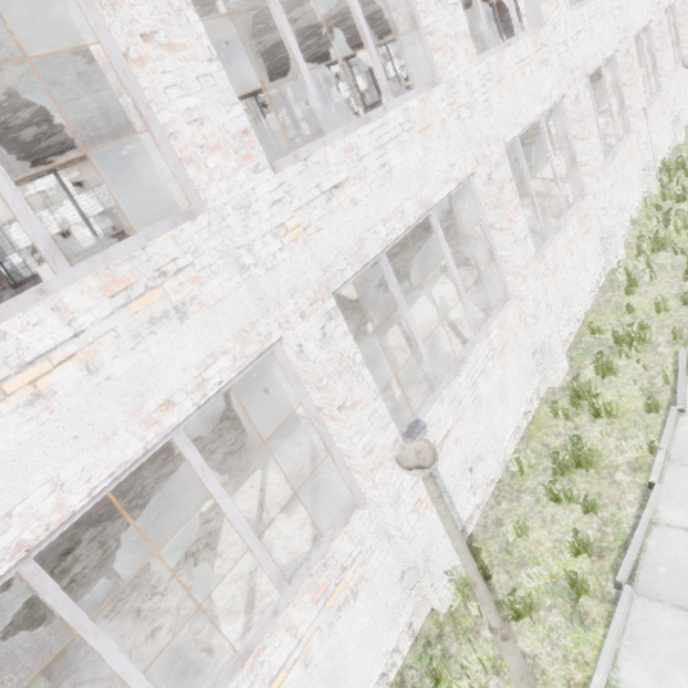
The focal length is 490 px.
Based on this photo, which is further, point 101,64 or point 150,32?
point 101,64

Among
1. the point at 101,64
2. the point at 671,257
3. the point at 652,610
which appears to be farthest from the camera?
the point at 671,257

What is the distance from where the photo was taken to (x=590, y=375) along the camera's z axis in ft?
28.4

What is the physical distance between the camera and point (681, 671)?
15.4 feet

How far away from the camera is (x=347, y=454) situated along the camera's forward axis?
17.2 feet

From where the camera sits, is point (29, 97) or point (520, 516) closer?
point (520, 516)

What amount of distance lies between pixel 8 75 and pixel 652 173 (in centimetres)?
1526

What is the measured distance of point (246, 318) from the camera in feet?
14.2

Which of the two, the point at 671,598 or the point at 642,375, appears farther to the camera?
the point at 642,375

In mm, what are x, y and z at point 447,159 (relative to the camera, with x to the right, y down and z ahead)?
(1411, -2549, 6739)

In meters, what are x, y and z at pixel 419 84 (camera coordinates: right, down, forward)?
(1.09, -3.79, 7.09)

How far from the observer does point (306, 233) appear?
16.0 ft

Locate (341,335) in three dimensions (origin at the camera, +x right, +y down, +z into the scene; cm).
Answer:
(-3, -9, 491)

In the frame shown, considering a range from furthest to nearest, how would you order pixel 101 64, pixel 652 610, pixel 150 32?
pixel 652 610, pixel 101 64, pixel 150 32

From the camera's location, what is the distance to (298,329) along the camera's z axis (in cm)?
451

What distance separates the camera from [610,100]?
1240cm

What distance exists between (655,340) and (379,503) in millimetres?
6251

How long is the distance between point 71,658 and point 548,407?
7.91 metres

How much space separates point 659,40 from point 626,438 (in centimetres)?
1508

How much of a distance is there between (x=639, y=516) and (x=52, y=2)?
892cm

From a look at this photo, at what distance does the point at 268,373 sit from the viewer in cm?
1165

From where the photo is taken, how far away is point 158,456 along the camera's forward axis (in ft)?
33.9

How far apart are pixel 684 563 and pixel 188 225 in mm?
6177
